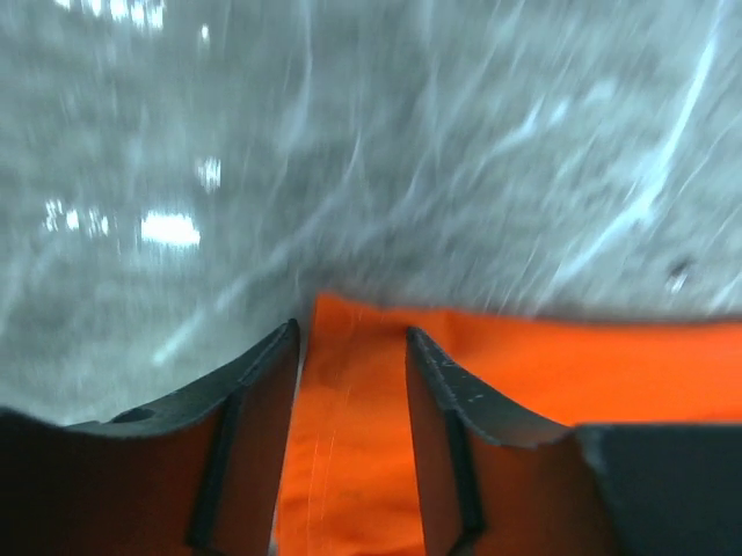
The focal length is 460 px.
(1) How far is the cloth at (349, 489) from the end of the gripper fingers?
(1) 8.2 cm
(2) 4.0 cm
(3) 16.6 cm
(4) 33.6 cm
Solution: (1)
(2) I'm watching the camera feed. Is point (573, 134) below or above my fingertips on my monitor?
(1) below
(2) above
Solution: (2)
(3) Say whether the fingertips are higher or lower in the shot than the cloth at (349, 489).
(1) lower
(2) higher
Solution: (2)
